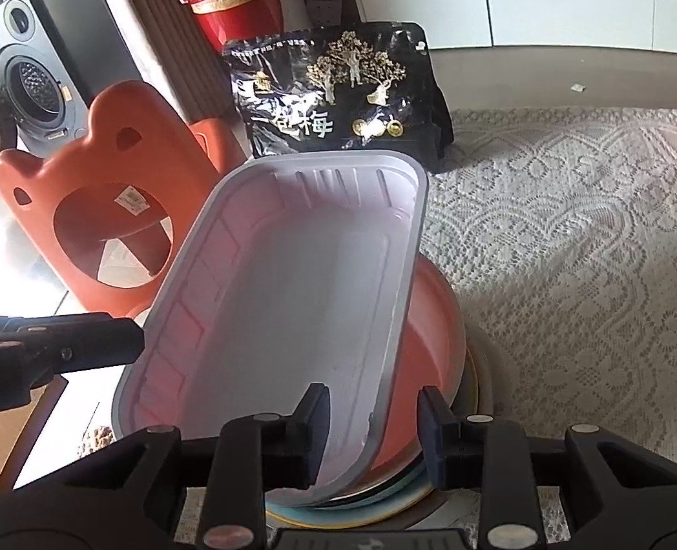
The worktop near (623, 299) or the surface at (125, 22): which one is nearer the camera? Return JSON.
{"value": "worktop near (623, 299)"}
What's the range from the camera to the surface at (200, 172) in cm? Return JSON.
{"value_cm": 68.5}
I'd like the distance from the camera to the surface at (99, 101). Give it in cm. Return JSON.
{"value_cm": 54.4}
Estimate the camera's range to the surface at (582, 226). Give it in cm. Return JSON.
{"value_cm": 38.3}
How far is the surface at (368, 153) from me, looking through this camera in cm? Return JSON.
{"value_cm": 24.8}
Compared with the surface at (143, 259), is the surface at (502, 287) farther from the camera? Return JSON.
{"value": false}
